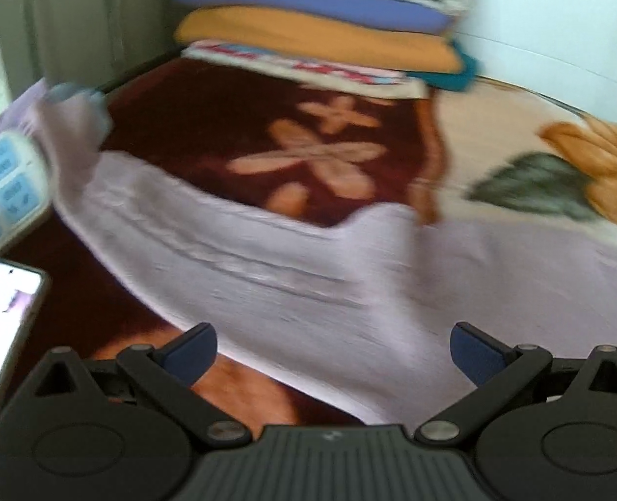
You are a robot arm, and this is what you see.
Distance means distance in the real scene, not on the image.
The point at (587, 207) lies at a distance from the point at (194, 167) of about 18.5 inches.
Seen from the camera, the point at (387, 114) lies at a depth of 18.8 inches.
As the crow flies, the point at (387, 114) to the point at (449, 471) is 19.5 inches.
A string stretched from the point at (139, 310) to the point at (44, 145) would measure 7.7 inches.
From the viewpoint of this photo, the point at (44, 145) is 10.4 inches away.
The depth gap between the point at (139, 310) and the farther point at (194, 167) is 4.5 inches.
The point at (190, 249) lies at roughly 10.3 inches from the camera.
